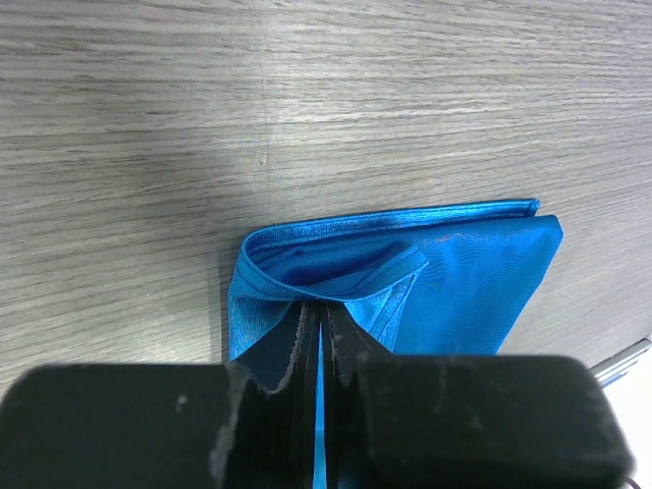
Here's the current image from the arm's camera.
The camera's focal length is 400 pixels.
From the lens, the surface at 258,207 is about 122 millimetres away.
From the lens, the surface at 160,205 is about 107 millimetres away.
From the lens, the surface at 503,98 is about 146 millimetres away.
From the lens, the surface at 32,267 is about 100 millimetres away.
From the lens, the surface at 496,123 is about 153 millimetres away.
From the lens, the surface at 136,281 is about 117 millimetres away.
